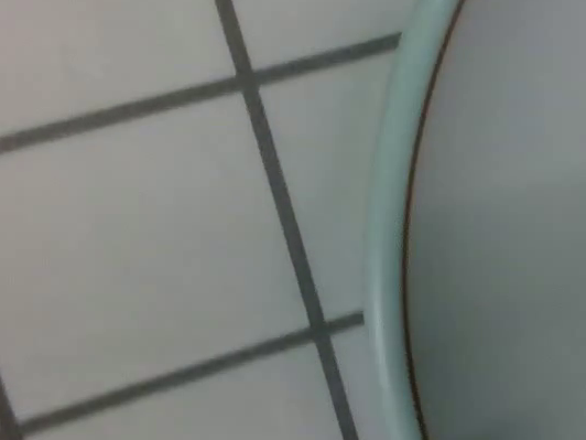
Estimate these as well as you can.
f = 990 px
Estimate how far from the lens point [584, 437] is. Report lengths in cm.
I'd estimate 14.8 cm.
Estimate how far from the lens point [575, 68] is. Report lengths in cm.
I'd estimate 14.2 cm.
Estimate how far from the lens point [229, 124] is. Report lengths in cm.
I'd estimate 14.9 cm.
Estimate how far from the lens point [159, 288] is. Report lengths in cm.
I'd estimate 15.1 cm.
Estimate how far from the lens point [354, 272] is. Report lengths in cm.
I'd estimate 15.4 cm.
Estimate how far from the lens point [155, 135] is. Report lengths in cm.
I'd estimate 14.8 cm.
